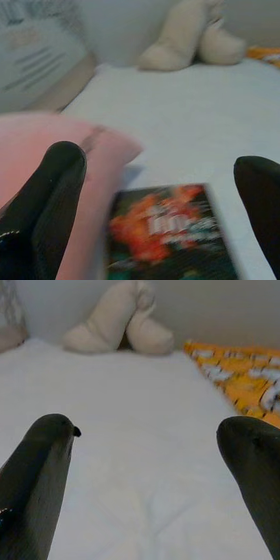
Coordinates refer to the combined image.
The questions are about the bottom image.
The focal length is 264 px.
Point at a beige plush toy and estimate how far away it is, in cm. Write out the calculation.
Position in the image: (114, 317)
Opposite edges: (118, 347), (119, 282)
Size in pixels = √((119 - 118)² + (347 - 282)²) = 65 px
Physical size ≈ 25.0 cm
Depth = focal length · physical size / size in pixels = 264 · 25.0 / 65 = 101.5 cm
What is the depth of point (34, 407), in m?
0.582
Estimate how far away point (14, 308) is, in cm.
115.4
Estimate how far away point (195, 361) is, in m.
0.996
